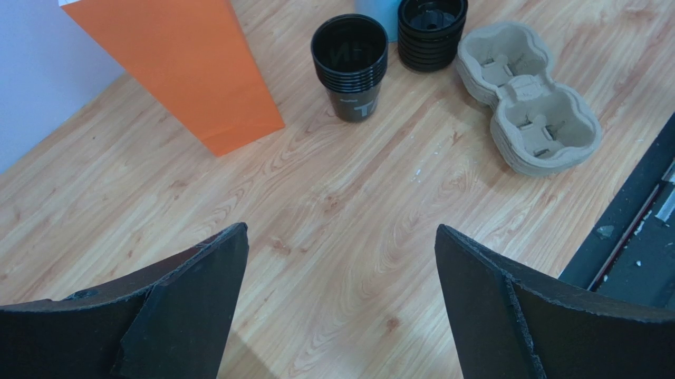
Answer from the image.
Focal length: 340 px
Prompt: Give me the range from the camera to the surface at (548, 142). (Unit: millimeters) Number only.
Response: 434

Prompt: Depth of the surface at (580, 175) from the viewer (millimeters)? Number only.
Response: 446

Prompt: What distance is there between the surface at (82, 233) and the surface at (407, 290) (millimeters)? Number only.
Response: 459

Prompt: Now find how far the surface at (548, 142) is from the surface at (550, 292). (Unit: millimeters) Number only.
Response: 425

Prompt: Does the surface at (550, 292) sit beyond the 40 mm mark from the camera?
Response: Yes

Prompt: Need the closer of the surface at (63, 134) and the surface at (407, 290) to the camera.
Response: surface at (407, 290)

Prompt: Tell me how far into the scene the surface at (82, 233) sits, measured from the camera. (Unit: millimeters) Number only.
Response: 483

